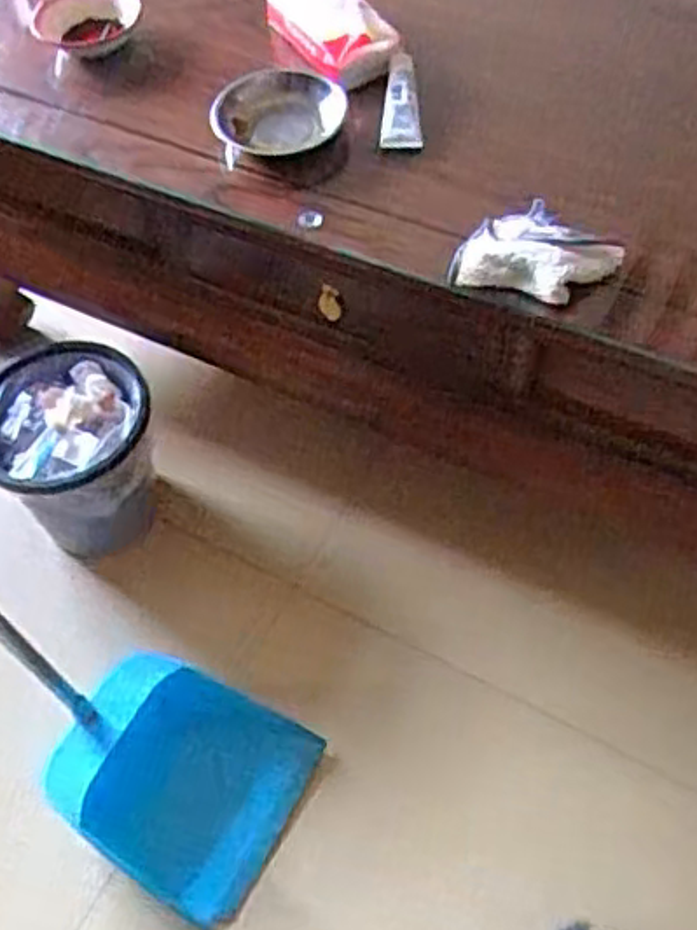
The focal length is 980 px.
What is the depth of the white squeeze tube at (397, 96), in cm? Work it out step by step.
Edge pixels: (404, 51), (399, 152)
True span ≈ 11.7 cm
Span in the image = sqrt((404 - 399)^2 + (152 - 51)^2) = 101 px
Depth = focal length * true span / span in the image = 980 * 11.7 / 101 = 113.5 cm
